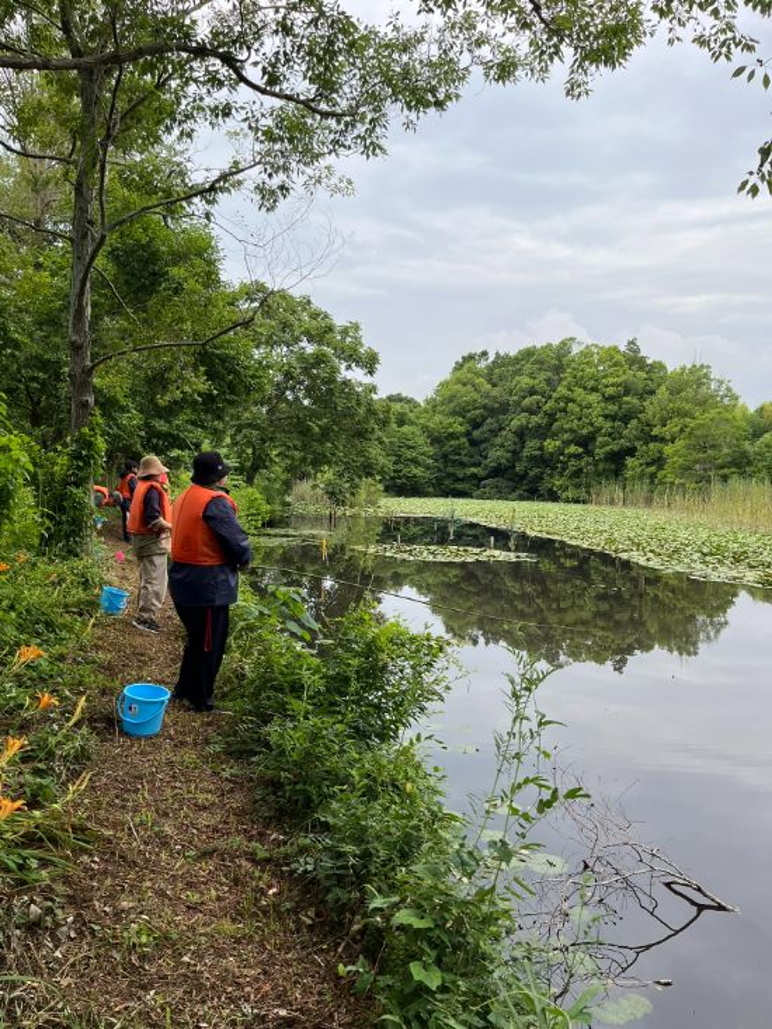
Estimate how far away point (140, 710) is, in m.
3.908
